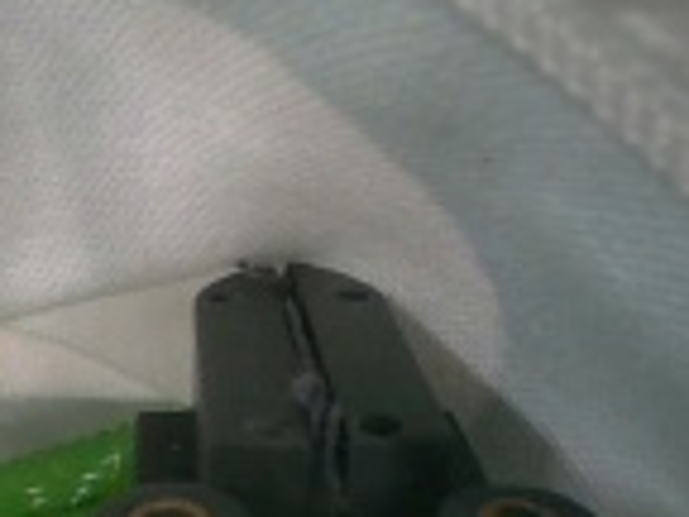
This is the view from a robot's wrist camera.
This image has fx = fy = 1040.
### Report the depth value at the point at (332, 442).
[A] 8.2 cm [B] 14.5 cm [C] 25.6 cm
A

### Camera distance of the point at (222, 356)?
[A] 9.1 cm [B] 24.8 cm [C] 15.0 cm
A

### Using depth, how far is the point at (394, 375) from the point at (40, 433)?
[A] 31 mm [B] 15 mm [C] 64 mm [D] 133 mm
C

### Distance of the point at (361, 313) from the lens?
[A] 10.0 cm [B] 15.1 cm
A

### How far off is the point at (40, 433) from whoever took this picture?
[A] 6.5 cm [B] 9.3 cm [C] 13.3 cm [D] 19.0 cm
C

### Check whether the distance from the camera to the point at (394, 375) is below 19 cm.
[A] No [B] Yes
B

